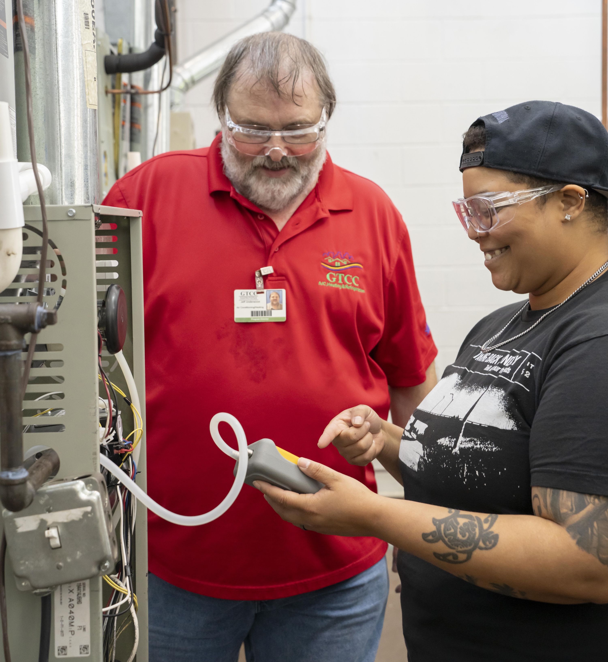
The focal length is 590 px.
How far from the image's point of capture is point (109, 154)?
1.86m

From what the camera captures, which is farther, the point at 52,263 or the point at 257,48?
the point at 257,48

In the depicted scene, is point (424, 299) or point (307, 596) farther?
point (424, 299)

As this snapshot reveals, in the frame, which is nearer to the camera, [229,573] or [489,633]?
[489,633]

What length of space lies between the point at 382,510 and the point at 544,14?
2988 mm

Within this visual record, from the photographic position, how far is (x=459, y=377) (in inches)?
41.6

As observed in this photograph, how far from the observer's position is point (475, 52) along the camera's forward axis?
2998 millimetres

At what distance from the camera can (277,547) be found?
50.9 inches

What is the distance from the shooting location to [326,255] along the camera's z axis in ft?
4.47

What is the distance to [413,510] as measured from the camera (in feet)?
2.89

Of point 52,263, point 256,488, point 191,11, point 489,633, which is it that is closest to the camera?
point 52,263

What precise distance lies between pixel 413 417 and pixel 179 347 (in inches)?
20.7

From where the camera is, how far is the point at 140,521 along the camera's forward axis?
0.96m

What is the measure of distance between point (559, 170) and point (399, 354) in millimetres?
686

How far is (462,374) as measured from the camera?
1056 mm

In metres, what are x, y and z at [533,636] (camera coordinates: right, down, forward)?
(0.34, 0.45, 0.88)

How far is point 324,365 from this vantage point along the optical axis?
1322 millimetres

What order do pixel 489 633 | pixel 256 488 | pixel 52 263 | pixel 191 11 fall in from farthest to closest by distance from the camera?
pixel 191 11 > pixel 256 488 > pixel 489 633 > pixel 52 263

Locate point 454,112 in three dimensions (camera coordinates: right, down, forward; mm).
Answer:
(766, -1115, 3031)

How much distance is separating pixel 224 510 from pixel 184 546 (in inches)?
18.2

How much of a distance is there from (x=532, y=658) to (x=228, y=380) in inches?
29.3

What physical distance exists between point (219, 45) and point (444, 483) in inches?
101

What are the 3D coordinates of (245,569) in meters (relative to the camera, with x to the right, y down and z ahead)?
(-0.13, 0.52, 1.28)
